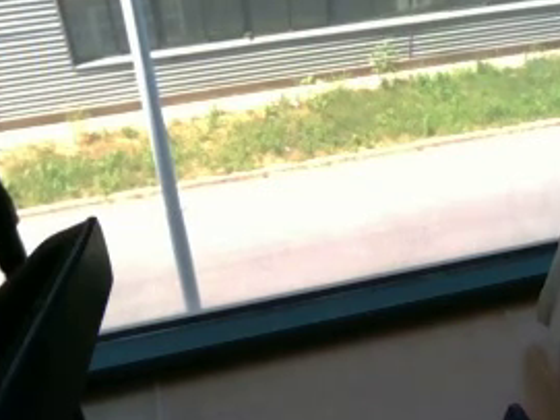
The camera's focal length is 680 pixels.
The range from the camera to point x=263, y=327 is 1.47 metres.
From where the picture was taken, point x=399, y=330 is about 1.48 metres away.
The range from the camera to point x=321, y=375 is 1.39 metres.
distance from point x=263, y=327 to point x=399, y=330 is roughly 0.30 metres
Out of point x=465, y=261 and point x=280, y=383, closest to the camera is point x=280, y=383.
